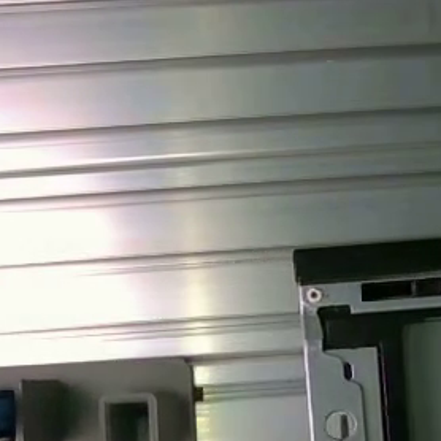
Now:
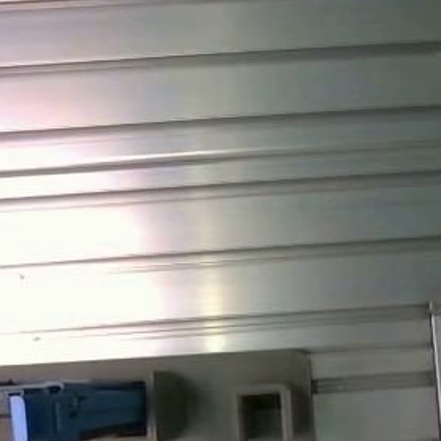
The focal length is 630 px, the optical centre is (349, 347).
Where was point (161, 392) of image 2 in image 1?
[33, 400]
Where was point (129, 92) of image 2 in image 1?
[16, 101]
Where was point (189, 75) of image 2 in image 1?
[76, 84]
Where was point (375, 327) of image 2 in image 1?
[258, 335]
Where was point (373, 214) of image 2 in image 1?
[257, 222]
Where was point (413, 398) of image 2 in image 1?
[299, 405]
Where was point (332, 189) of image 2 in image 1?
[217, 197]
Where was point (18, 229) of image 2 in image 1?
out of view
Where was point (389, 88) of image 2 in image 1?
[275, 96]
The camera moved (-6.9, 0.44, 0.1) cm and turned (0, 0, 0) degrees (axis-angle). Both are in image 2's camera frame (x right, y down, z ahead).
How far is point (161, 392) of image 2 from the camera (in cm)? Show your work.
Same point in image 1: (33, 400)
Lens distortion: small
Without the rotation = (33, 400) rotated by (0, 0, 0) degrees = (33, 400)
Disparity in x = 33 − 161 = -128 px
Pixels from centre = 33 − 349 = -316 px
Depth = (focal length × move right − pixels from centre × move ahead) / disparity = (630 × (-6.9) − (-316) × 0.1) / (-128) = (-4347 − (-31.6)) / (-128) = -4315.4 / (-128) = 33.7 cm
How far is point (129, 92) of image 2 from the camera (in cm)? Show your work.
Same point in image 1: (16, 101)
Lens distortion: too large to triangulate
Estimated depth ≈ 37.2 cm
